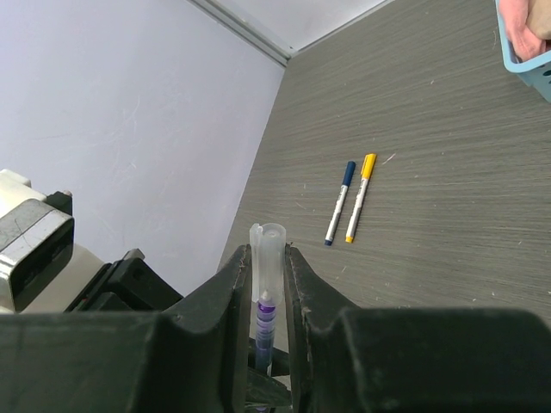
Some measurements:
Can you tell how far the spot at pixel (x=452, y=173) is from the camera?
40.6 cm.
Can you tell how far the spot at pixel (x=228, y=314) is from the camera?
7.4 cm.
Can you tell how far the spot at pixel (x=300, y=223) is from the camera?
61.5 cm.
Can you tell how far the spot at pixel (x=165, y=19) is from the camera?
78.1 cm.
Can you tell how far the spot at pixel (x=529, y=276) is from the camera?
30.7 cm.
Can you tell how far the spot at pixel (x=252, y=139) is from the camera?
91.6 cm.
